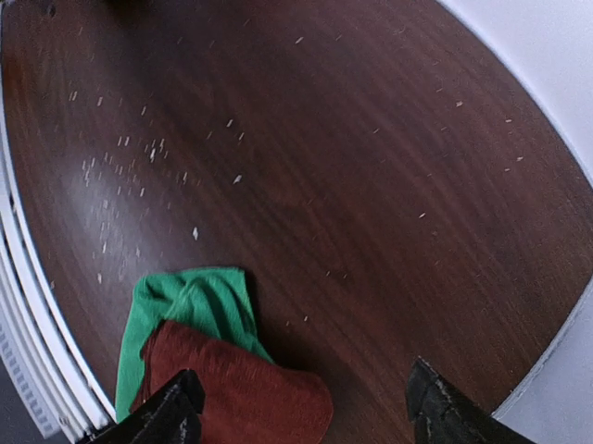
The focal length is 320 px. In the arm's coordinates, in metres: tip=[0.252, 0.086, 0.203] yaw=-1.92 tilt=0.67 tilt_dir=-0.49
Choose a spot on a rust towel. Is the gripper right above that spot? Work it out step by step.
Rust towel: pixel (260, 402)
Spot straight below the gripper: (283, 331)
Offset right in the picture ≈ -0.019 m
Offset up in the picture ≈ -0.046 m
Picture right, in the arm's axes = (cos(yaw), sin(yaw)) = (cos(-1.92), sin(-1.92)) = (-0.342, -0.940)
Picture up, in the arm's axes = (-sin(yaw), cos(yaw)) = (0.940, -0.342)
Move = offset right × picture right + offset up × picture up = -0.019 × (-0.342, -0.940) + (-0.046) × (0.940, -0.342) = (-0.037, 0.034) m
New position = tip + move = (0.252, 0.086) + (-0.037, 0.034) = (0.215, 0.120) m
Distance to move = √((-0.037)² + 0.034²) = 0.050 m
Lined up (within 0.02 m)? 0.050 ≥ 0.02, so no
